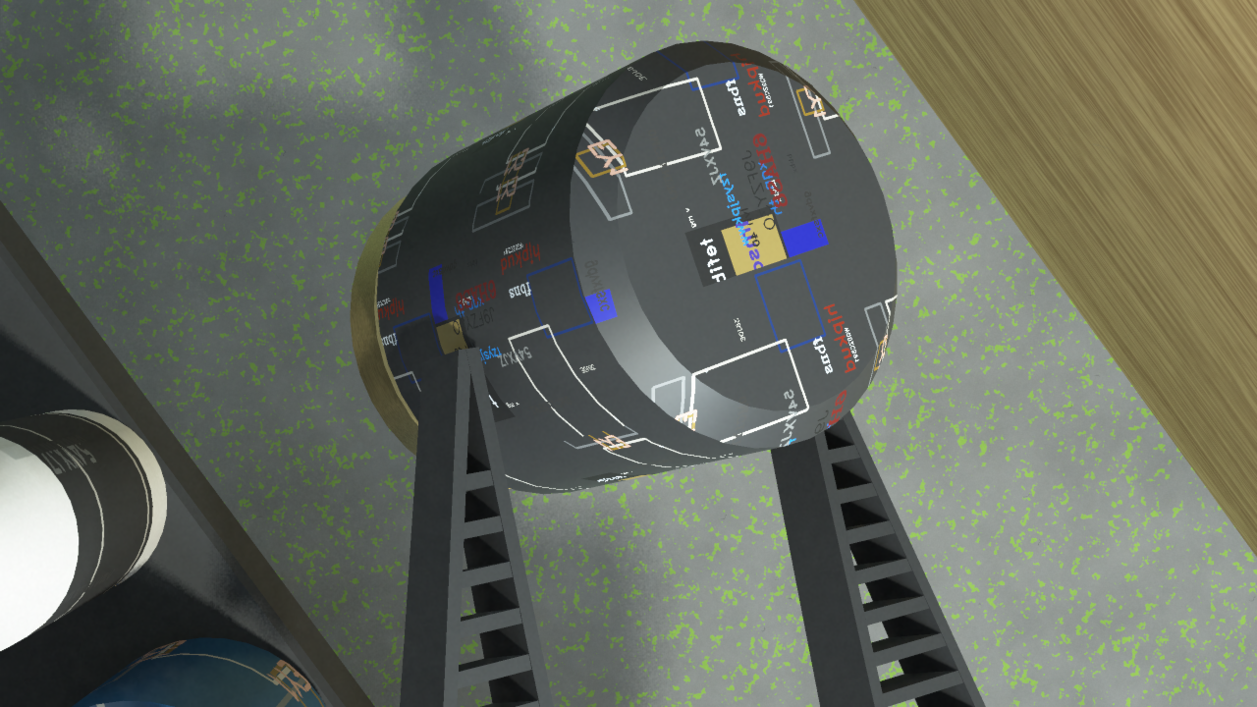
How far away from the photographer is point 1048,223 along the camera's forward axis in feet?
3.53

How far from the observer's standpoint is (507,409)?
1.232 feet

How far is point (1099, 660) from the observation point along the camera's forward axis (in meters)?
1.17

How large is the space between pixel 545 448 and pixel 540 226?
2.03 inches

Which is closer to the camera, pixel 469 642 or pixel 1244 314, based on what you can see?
pixel 1244 314

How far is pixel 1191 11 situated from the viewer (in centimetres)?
65.8

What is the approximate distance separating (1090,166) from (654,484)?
361 millimetres

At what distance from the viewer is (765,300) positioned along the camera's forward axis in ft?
1.17

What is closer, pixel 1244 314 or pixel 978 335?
pixel 1244 314

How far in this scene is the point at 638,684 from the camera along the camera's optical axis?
3.824 feet

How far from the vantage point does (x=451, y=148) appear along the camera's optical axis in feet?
3.79

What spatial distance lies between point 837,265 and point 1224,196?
439 millimetres

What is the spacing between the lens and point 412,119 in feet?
3.79

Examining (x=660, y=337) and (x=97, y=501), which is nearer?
(x=660, y=337)

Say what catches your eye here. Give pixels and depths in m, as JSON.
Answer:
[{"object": "jar", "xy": [640, 273], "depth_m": 0.341}]

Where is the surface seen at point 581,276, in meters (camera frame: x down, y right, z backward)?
(-0.014, -0.008, -0.341)

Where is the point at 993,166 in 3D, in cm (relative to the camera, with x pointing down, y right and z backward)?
(-10.7, 20.8, -110.7)

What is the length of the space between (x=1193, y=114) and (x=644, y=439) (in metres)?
0.44
